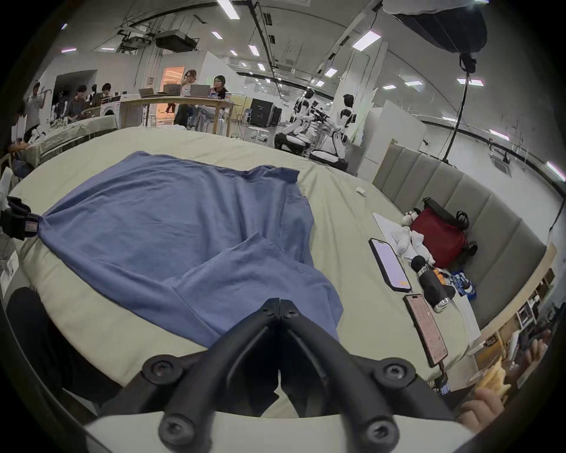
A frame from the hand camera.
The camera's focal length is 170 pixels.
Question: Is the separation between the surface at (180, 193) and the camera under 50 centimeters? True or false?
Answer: true

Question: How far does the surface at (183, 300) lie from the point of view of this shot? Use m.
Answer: Approximately 0.152 meters.

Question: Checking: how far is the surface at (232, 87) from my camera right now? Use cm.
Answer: I'd say 604.5 centimeters.

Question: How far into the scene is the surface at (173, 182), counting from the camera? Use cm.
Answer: Somewhere near 34.0 centimeters.

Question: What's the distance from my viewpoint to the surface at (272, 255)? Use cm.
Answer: 23.9 centimeters.

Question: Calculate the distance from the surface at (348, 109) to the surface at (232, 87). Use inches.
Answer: My estimate is 279.3 inches.

